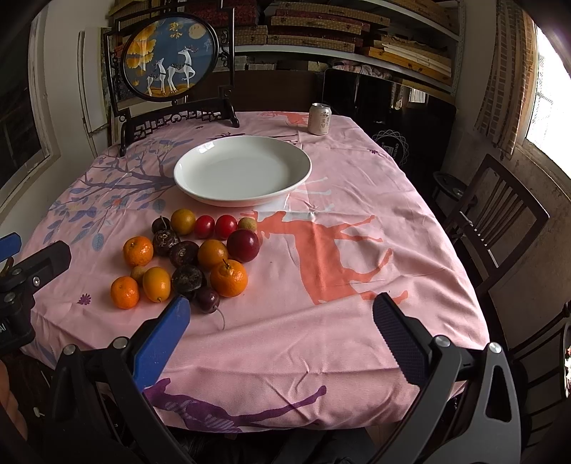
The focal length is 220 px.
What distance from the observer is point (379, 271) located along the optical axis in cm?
26.1

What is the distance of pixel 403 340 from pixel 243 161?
0.432 m

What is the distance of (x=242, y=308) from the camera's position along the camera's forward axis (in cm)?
22.3

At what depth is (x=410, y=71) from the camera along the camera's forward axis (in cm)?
96.3

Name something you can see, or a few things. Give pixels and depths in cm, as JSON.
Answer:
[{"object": "larger dark red plum", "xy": [242, 245], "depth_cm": 25.1}, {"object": "stemmed dark fruit", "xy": [208, 300], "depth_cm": 20.6}]

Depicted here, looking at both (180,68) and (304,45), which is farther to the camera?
(304,45)

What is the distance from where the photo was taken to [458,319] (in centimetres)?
19.9

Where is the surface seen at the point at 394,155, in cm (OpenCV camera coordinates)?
(73.5, -50.7, 124.9)

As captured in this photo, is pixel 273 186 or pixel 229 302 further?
pixel 273 186

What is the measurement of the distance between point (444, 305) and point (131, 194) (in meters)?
0.552

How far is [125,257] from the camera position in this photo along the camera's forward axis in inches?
8.94

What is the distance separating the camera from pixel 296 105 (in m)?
1.168

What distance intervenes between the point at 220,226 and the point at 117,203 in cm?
25.0

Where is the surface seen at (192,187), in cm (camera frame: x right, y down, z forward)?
(-15.6, -7.8, 35.2)

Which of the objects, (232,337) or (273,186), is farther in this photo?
(273,186)

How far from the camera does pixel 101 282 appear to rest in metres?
0.219

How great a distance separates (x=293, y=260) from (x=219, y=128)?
52.5 cm

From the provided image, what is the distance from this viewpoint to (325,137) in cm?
57.4
